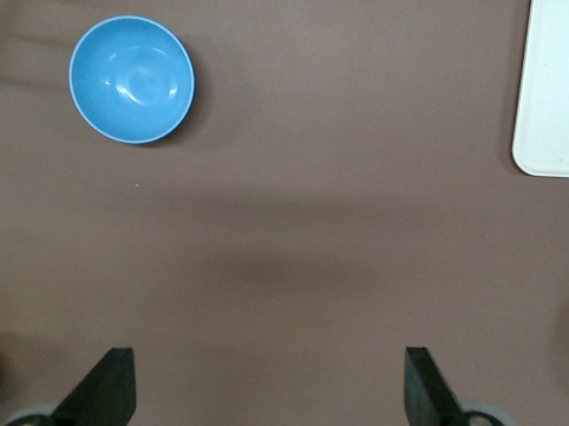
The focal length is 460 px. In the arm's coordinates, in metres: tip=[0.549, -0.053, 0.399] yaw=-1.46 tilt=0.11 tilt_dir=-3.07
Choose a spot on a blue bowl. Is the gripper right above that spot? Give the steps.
Blue bowl: pixel (129, 73)
Going straight down, the gripper lands at: (293, 169)
Offset right in the image ≈ -0.185 m
Offset up in the image ≈ 0.117 m
Image right, in the arm's axes = (cos(yaw), sin(yaw)) = (cos(-1.46), sin(-1.46)) = (0.111, -0.994)
Image up, in the arm's axes = (-sin(yaw), cos(yaw)) = (0.994, 0.111)
Move = offset right · image right + offset up · image up = -0.185 · (0.111, -0.994) + 0.117 · (0.994, 0.111) = (0.096, 0.197) m
Goal = tip + move = (0.549, -0.053) + (0.096, 0.197) = (0.645, 0.144) m
Length of the move = √(0.096² + 0.197²) = 0.219 m
Lined up (within 0.02 m)? 0.219 ≥ 0.02, so no
